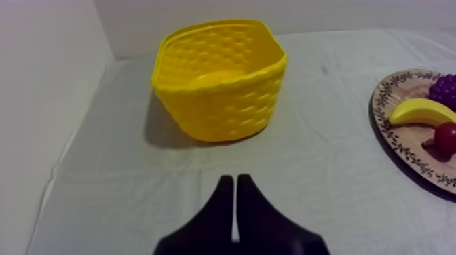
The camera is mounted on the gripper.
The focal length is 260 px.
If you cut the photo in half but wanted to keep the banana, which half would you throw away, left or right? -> left
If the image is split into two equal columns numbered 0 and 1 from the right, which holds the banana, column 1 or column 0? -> column 0
